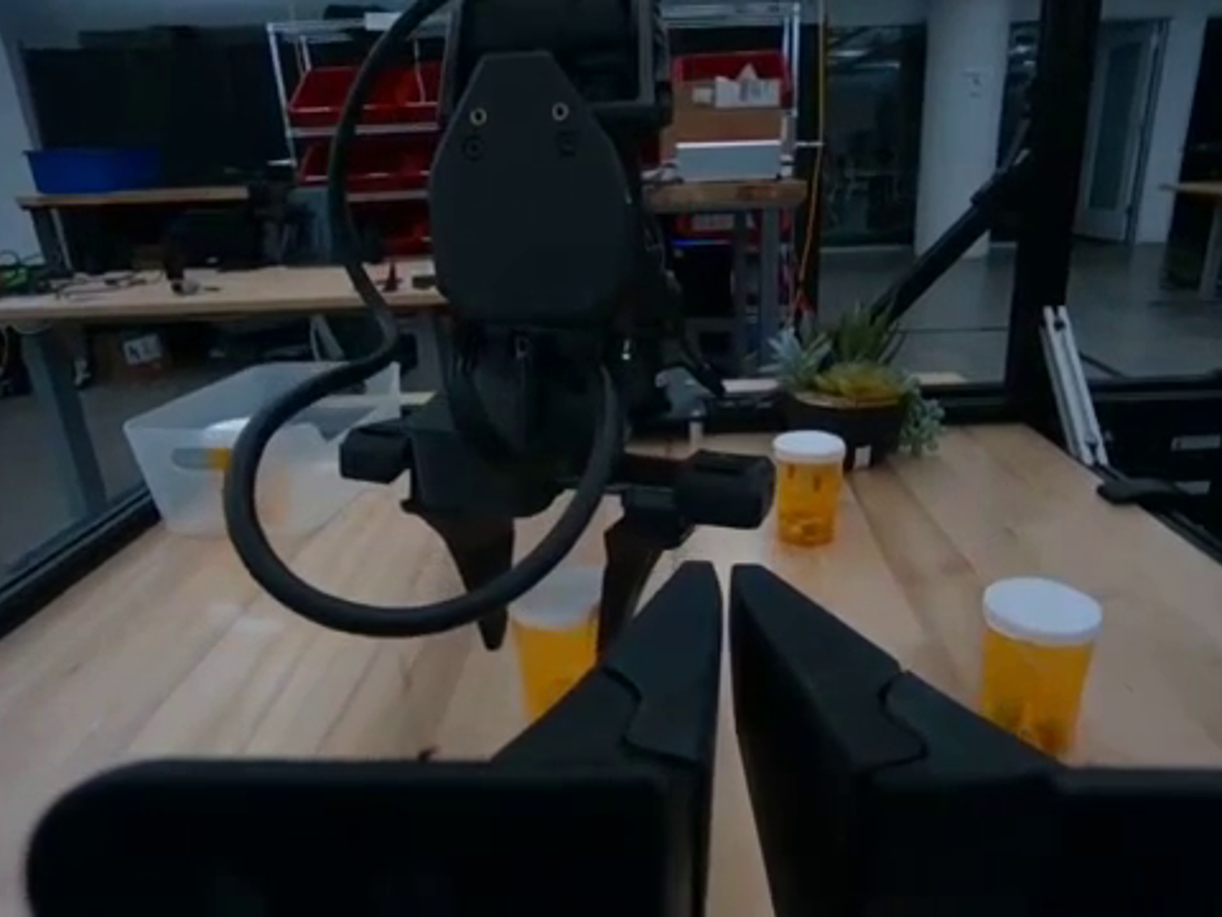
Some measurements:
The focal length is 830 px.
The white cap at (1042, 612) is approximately 45mm in width.
